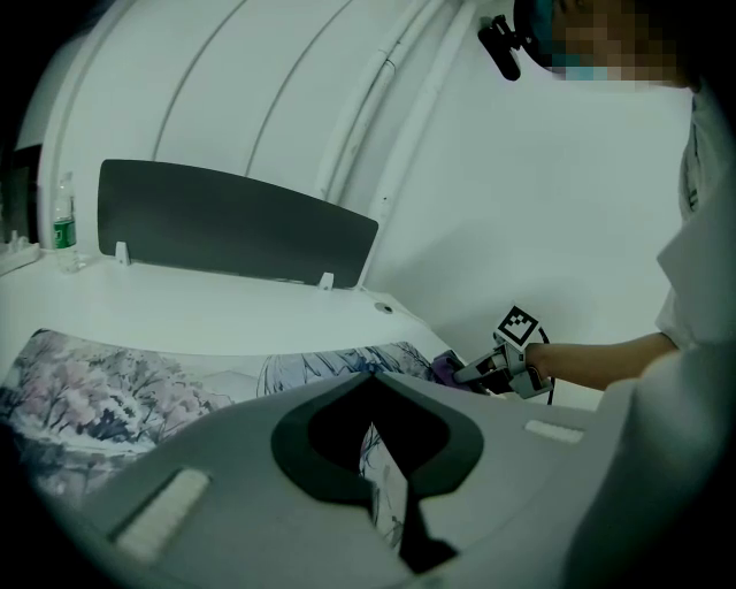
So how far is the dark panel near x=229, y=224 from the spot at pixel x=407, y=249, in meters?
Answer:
0.591 meters
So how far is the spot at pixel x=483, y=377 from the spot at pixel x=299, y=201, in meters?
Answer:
0.559 meters
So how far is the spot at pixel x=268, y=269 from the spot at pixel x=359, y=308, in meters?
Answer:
0.284 meters
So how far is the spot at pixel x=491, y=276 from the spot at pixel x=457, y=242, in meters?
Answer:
0.160 meters
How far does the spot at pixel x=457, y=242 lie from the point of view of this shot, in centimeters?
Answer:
53.0 centimeters
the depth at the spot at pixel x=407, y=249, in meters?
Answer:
0.672 meters
